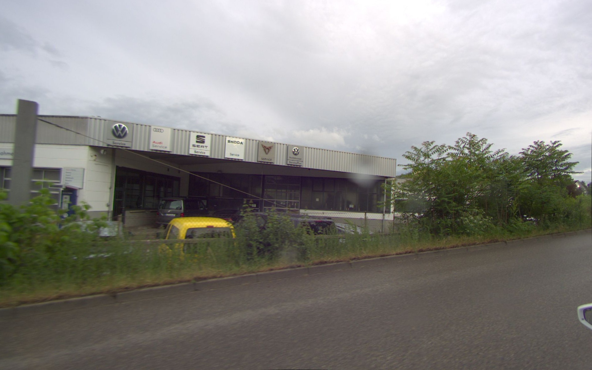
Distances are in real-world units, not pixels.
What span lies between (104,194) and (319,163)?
13.0 metres

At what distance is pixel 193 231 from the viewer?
603 cm

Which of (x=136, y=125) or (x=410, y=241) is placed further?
(x=136, y=125)

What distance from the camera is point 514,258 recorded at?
6.72 meters

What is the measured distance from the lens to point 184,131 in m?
17.2

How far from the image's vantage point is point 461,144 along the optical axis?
11.1 metres

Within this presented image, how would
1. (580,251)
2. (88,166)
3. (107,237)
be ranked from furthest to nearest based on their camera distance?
(88,166), (580,251), (107,237)

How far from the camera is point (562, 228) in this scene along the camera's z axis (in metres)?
11.4

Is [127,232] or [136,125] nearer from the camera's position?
[127,232]

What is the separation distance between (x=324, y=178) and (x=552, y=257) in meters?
17.7

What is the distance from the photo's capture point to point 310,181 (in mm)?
24272

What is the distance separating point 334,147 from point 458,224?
41.2 feet

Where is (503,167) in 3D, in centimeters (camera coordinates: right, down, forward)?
(734, -67, 1087)

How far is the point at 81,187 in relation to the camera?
15.2 meters

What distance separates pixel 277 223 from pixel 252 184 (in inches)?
713

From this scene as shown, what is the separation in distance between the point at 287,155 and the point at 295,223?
1278cm

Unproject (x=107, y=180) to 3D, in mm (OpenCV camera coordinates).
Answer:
(-10604, -357, 16889)

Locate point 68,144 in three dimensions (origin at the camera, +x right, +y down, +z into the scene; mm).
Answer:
(-11551, -2055, 15294)

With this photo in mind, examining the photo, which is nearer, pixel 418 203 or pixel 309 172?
pixel 418 203

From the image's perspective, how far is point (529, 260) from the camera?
660 centimetres

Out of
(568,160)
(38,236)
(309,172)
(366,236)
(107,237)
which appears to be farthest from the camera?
(309,172)

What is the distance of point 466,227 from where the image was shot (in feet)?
30.1

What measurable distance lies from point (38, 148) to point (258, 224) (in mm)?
15138
